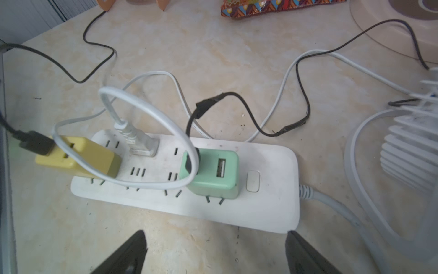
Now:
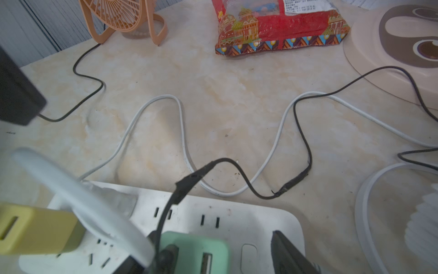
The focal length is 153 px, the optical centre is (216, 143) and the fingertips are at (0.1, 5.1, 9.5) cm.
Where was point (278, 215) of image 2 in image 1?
[278, 150]
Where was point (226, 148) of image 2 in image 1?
[232, 104]
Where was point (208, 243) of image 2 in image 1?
[222, 152]
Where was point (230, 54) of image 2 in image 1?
[235, 15]
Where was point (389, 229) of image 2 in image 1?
[372, 164]
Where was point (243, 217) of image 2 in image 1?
[248, 151]
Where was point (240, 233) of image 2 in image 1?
[246, 163]
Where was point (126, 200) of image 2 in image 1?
[151, 140]
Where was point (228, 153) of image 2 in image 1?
[234, 108]
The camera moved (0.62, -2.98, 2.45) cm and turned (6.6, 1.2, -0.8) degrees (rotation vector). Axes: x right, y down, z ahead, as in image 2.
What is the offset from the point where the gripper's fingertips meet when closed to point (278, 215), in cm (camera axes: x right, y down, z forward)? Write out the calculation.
In image 1: (278, 150)
Lens distortion: small, but non-square pixels can throw off triangulation
Depth ~ 12.4 cm
Right of the camera ~ 5.0 cm
Down from the camera ~ 5.4 cm
Offset = (right, down, depth) - fingertips = (5.0, 5.4, 12.4) - (0.1, 5.1, 9.5) = (4.9, 0.3, 2.9) cm
Would closing now pinch that exact spot? no
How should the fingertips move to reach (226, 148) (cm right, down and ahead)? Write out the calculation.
In image 1: (232, 104)
Lens distortion: small, but non-square pixels can throw off triangulation
Depth ~ 18.4 cm
Right of the camera = (x - centre x) * depth / focal length = (226 - 216) * 18.4 / 153 = 1.2 cm
Down from the camera = (y - centre y) * depth / focal length = (148 - 143) * 18.4 / 153 = 0.6 cm
Offset = (right, down, depth) - fingertips = (1.2, 0.6, 18.4) - (0.1, 5.1, 9.5) = (1.1, -4.5, 8.9) cm
Would closing now pinch that exact spot? no
